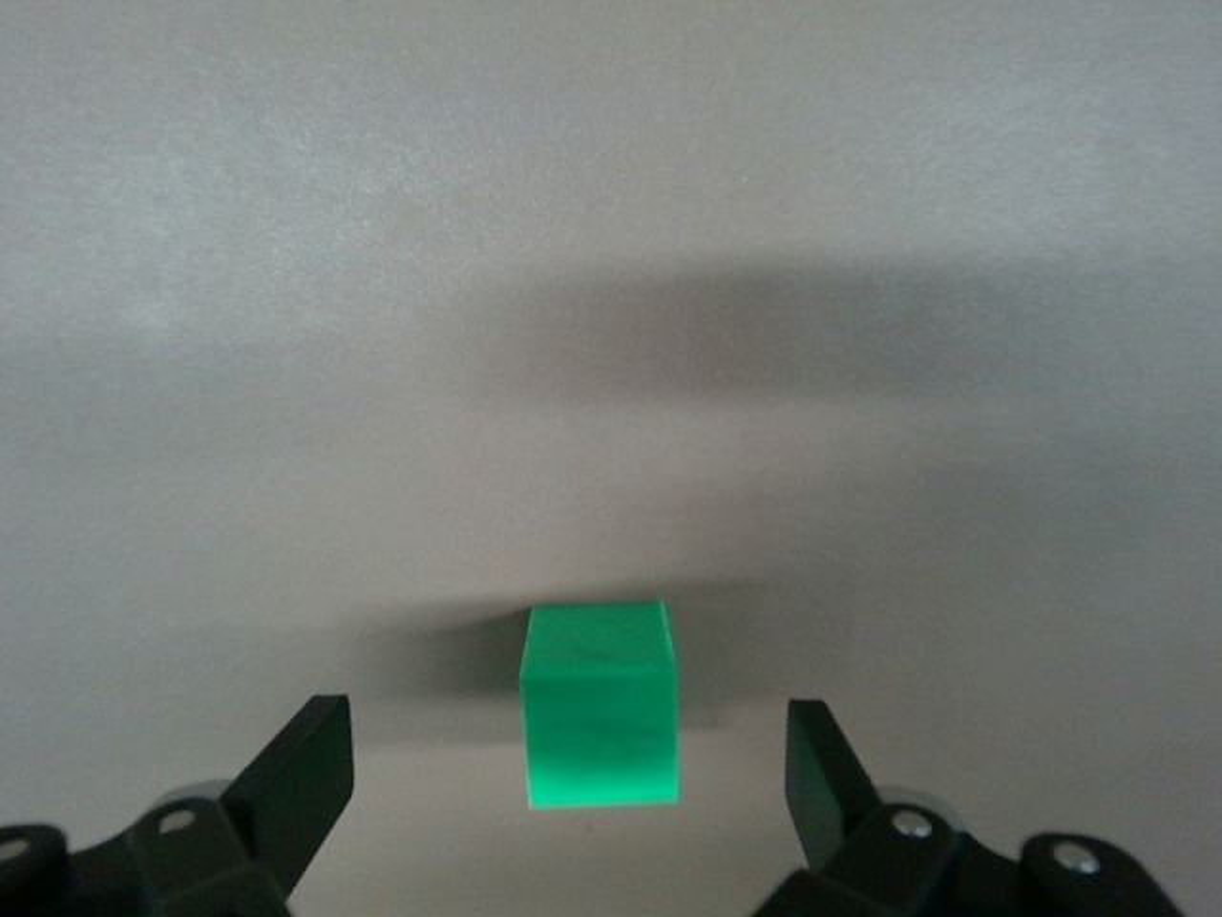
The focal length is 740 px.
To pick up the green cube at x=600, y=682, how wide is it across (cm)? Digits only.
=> 3.2
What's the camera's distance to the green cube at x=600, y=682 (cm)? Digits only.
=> 15.6
